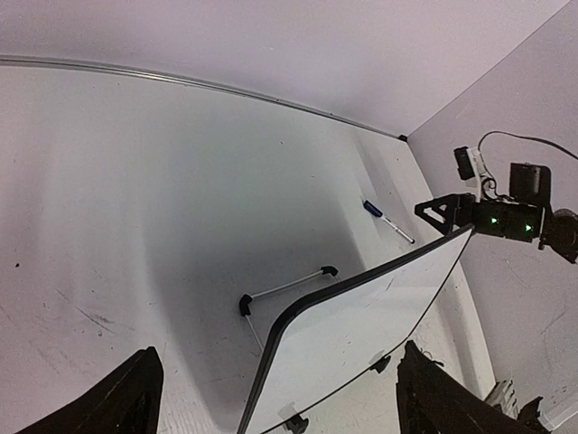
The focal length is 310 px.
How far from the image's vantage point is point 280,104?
576mm

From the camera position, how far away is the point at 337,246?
1.538 feet

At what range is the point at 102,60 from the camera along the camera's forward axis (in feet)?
1.331

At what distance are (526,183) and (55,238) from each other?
0.603m

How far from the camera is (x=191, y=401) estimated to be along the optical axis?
25.9cm

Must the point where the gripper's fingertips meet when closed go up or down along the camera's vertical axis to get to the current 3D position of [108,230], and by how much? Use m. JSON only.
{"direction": "up", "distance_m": 0.032}

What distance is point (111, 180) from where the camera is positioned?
325 mm

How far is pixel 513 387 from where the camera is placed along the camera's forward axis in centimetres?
53.2

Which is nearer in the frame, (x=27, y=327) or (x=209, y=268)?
(x=27, y=327)

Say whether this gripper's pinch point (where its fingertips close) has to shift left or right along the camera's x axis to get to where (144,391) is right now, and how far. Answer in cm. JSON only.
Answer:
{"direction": "left", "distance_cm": 4.4}

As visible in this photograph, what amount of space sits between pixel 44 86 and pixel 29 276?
10.68 inches

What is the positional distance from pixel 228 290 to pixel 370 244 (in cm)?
27.7

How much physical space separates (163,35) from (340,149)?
1.297ft

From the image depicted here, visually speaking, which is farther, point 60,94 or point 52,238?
point 60,94

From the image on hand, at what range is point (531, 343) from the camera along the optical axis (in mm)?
517

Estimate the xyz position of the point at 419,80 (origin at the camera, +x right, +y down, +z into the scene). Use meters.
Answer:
(0.328, -0.309, 0.636)

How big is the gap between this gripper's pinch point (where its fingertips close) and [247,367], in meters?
0.249

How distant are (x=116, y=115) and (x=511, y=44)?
0.876 metres

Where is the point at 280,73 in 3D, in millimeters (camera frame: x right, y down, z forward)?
(-1, -262, 546)

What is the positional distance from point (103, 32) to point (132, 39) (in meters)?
0.050

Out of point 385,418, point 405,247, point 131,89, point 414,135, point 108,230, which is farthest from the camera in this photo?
point 414,135

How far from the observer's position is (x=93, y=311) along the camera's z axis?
25.1cm

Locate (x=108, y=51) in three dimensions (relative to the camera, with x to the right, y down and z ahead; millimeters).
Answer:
(-278, -257, 398)

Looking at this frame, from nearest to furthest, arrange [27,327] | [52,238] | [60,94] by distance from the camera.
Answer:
1. [27,327]
2. [52,238]
3. [60,94]

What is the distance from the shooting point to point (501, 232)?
389 millimetres

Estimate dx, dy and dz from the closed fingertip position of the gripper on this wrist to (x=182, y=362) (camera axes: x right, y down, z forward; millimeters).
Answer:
(-100, 101, 182)

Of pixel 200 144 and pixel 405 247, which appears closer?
pixel 200 144
